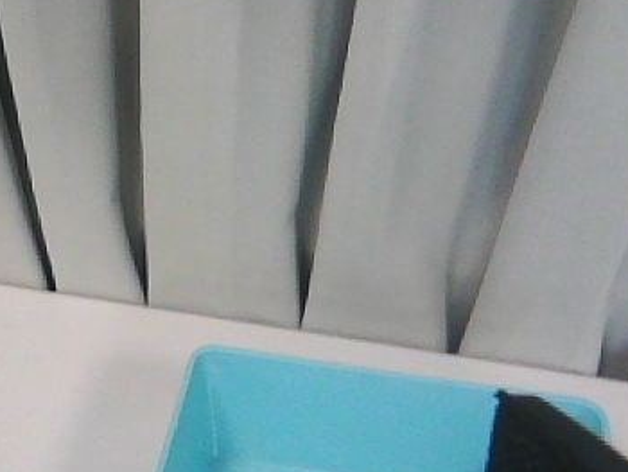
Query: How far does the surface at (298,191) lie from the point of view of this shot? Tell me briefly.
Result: The camera sees the surface at (298,191) at a depth of 0.606 metres.
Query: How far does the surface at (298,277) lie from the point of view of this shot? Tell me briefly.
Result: The camera sees the surface at (298,277) at a depth of 0.669 metres.
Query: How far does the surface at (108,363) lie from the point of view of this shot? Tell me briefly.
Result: The camera sees the surface at (108,363) at a depth of 0.654 metres.
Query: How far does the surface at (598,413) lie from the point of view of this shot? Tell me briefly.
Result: The camera sees the surface at (598,413) at a depth of 0.523 metres.
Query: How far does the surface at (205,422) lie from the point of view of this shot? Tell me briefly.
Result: The camera sees the surface at (205,422) at a depth of 0.553 metres.
